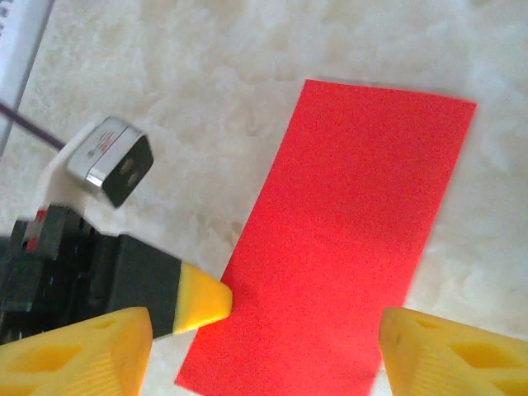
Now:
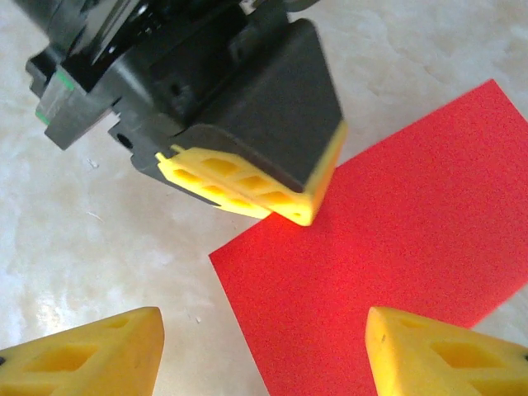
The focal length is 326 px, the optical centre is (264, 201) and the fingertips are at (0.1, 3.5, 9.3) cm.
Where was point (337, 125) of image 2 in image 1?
[180, 265]
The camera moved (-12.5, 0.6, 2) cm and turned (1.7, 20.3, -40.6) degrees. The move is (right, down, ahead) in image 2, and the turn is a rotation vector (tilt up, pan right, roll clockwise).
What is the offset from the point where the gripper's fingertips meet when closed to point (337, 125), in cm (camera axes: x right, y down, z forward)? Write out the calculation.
Same point in image 1: (180, 265)
Lens distortion: small
Without the rotation = (180, 265) rotated by (-1.7, -20.3, 40.6) degrees = (16, 159)
Shift in x = 16 − 337 = -321 px
Pixels from centre = 16 − 264 = -248 px
Depth = (focal length × move right − pixels from centre × move ahead) ÷ shift = (326 × (-12.5) − (-248) × 2) ÷ (-321) = (-4075 − (-496)) ÷ (-321) = -3579 ÷ (-321) = 11.1 cm
Right of the camera = (x − centre x) × depth ÷ focal length = (337 − 264) × 11.1 ÷ 326 = 2.5 cm
Down from the camera = (y − centre y) × depth ÷ focal length = (125 − 201) × 11.1 ÷ 326 = -2.6 cm
Offset = (right, down, depth) − fingertips = (2.5, -2.6, 11.1) − (0.1, 3.5, 9.3) = (2.4, -6.1, 1.8) cm
Between the fingers? no
